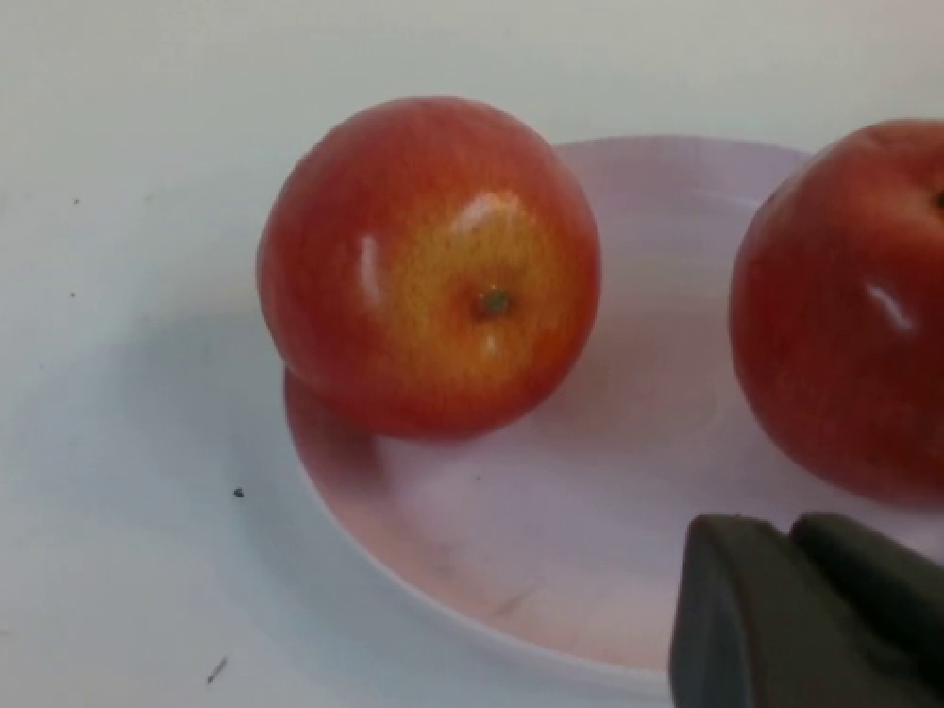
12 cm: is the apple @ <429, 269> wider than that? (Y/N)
N
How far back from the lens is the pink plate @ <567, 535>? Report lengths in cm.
I'd estimate 26.7 cm.
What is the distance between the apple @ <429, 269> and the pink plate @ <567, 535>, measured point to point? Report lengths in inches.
Straight line: 3.2 in.
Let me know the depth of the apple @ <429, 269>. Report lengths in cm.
The camera is 22.4 cm from the apple @ <429, 269>.
